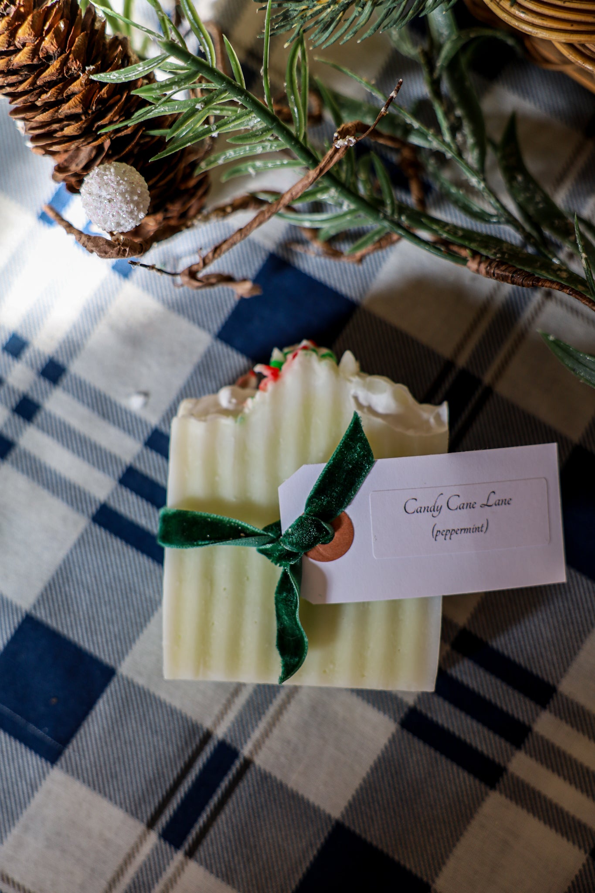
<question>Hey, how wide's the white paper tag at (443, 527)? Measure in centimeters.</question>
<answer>4.0 cm, roughly.</answer>
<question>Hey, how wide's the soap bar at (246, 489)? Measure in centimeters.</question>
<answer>8.7 cm, roughly.</answer>
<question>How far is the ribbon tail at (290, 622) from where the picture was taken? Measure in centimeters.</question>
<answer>That's 22.5 cm.</answer>
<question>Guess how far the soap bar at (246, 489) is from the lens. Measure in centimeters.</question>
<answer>I'd estimate 23.8 cm.</answer>
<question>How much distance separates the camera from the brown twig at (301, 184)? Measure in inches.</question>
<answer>Around 7.5 in.</answer>
